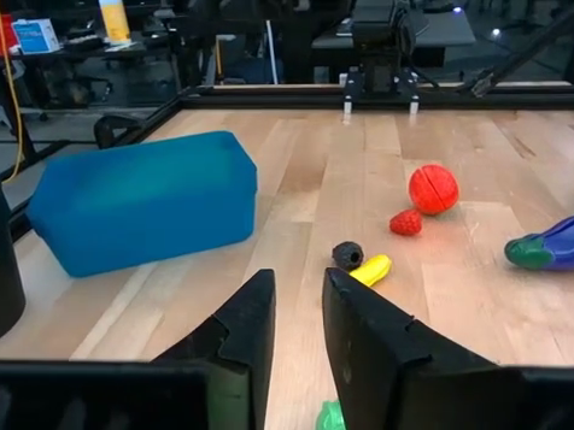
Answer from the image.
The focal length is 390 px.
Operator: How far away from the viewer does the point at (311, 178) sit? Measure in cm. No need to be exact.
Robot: About 46 centimetres
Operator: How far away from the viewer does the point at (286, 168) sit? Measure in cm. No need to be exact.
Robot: About 48 centimetres
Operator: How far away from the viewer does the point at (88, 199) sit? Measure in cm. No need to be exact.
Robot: About 39 centimetres
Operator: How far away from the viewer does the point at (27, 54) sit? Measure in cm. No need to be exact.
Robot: About 188 centimetres
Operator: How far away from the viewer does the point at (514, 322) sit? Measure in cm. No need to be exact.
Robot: About 27 centimetres
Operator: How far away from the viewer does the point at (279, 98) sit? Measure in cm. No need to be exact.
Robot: About 70 centimetres
